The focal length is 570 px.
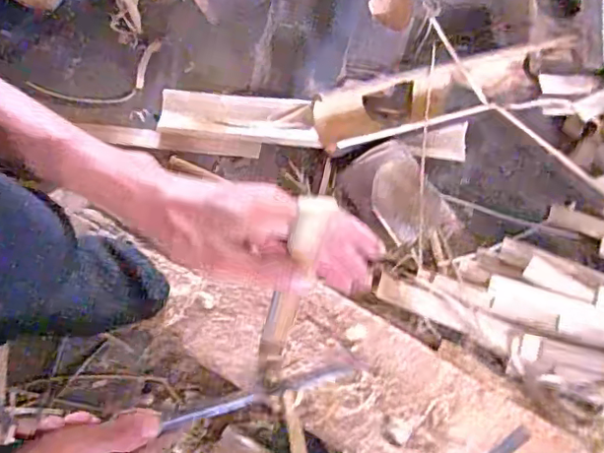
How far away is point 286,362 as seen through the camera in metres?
0.53

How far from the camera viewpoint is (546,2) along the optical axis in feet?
2.28

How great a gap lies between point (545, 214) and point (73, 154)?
502mm

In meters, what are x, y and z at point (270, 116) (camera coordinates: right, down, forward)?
(-0.036, -0.125, 0.636)

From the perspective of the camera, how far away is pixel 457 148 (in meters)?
0.64

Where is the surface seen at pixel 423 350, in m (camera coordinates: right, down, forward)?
(0.112, 0.114, 0.554)

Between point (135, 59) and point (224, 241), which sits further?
point (135, 59)

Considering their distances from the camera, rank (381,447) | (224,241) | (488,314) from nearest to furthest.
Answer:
(224,241), (381,447), (488,314)

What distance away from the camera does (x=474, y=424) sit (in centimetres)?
54.9

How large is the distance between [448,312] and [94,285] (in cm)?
34.1

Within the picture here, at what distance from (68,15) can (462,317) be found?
54.4 cm

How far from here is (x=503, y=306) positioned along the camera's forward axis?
0.58 m

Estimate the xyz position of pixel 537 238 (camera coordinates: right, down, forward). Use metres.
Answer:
(0.255, 0.012, 0.639)

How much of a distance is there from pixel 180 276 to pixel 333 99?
242 mm

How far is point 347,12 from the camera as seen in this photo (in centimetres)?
65.7

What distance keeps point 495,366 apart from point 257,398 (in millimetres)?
232

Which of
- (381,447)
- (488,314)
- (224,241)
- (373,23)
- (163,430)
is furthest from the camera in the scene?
(373,23)

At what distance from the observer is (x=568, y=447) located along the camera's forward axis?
21.42 inches

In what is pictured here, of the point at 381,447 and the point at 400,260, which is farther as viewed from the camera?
the point at 400,260

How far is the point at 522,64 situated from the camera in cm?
66.6

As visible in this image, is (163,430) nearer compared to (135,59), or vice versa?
(163,430)

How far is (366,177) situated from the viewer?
58.1 cm

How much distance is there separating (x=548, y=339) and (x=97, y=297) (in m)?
0.43
